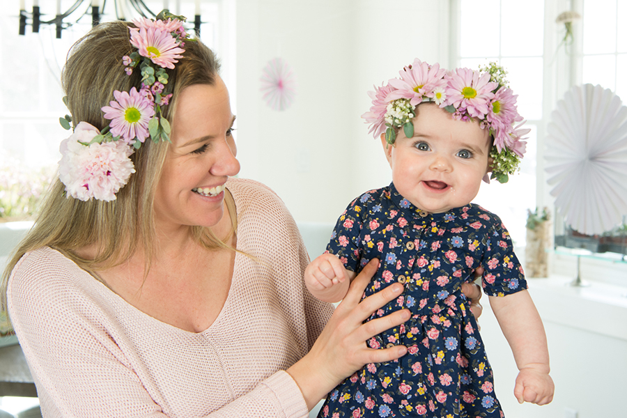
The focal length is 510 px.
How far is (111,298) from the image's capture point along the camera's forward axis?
3.78 feet

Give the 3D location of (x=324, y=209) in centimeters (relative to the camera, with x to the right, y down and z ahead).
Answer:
(9, 0, 404)

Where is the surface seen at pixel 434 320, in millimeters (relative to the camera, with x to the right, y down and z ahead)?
(269, 249, 1137)

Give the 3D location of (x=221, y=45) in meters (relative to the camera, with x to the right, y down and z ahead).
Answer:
(-0.73, -1.30, 4.06)

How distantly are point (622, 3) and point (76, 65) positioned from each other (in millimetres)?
2278

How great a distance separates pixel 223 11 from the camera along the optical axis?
3.98 metres

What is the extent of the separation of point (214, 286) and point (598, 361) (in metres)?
1.81

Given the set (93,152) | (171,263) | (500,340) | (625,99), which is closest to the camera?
(93,152)

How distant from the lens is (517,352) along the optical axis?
1.13m

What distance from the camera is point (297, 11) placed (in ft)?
12.3

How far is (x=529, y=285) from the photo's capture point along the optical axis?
253cm

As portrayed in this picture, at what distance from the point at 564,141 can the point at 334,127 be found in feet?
6.29

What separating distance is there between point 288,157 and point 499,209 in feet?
5.33

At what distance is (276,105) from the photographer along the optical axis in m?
3.84

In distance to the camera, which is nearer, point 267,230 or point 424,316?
point 424,316

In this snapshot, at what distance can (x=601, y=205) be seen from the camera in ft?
7.13

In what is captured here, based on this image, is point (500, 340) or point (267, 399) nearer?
point (267, 399)

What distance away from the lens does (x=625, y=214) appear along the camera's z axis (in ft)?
6.88

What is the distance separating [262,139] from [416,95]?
113 inches

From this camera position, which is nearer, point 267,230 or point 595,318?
point 267,230

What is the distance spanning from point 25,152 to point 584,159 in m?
3.86

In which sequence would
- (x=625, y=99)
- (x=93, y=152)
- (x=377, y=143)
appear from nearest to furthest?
(x=93, y=152) < (x=625, y=99) < (x=377, y=143)

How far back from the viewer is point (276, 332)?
130 centimetres
